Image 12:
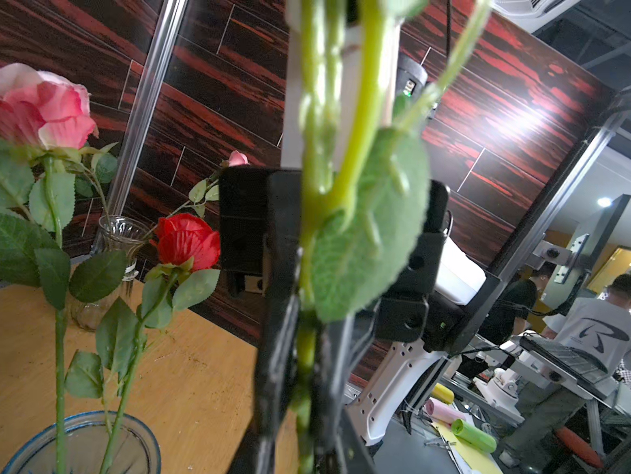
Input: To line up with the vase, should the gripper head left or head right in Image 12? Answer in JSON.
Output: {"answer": "left"}
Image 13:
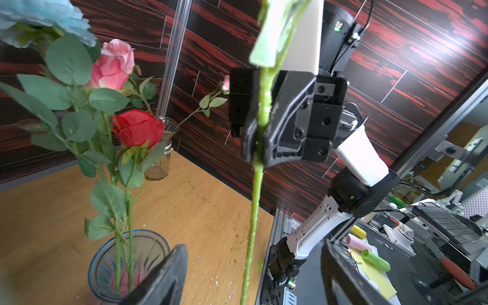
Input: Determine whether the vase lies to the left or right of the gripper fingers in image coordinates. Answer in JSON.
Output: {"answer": "left"}
